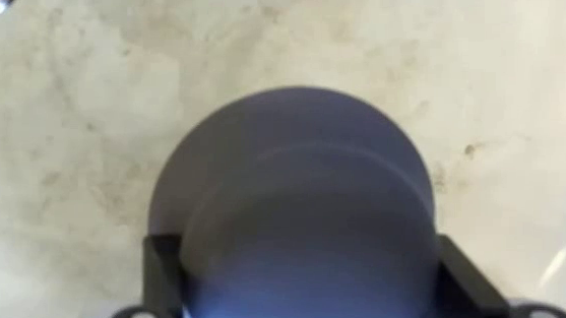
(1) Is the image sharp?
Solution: No, it's rather blurry
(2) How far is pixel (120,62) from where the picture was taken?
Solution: approximately 24.5 cm
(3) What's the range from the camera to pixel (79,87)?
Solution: approximately 24.4 cm
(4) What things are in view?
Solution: A dark blue-grey rounded object, black gripper parts on either side of it, and a pale, stained surface.
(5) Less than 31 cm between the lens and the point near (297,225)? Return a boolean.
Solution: true
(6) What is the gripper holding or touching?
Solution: Apparently a dark, rounded object
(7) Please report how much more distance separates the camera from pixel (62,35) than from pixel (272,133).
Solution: approximately 8.3 cm
